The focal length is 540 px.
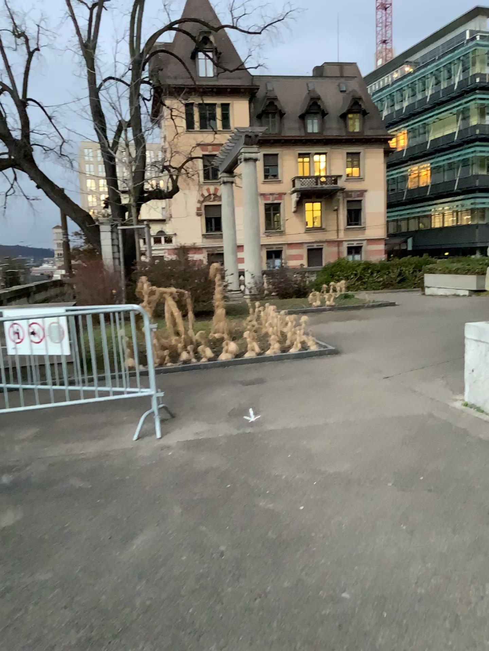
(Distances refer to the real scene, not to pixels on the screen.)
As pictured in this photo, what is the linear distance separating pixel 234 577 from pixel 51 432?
9.54 feet

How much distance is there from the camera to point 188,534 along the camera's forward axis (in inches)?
115

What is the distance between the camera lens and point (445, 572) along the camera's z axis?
241cm

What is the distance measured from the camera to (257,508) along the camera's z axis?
10.3 ft

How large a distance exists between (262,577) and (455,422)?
8.20 feet

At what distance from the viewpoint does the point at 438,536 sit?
2.70 metres

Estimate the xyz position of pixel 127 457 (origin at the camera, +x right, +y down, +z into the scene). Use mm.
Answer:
(-887, 1066, 4133)

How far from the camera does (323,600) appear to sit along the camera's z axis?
2279mm

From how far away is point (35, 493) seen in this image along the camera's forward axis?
363 cm

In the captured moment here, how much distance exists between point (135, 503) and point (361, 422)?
6.72 ft

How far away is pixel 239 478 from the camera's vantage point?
3602 millimetres

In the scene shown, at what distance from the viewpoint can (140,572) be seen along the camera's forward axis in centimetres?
260

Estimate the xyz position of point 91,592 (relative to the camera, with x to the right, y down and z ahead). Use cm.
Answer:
(-69, 125, 247)

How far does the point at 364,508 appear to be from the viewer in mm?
3031

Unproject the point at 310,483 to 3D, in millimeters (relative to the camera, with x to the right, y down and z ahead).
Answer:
(426, 1045, 3424)
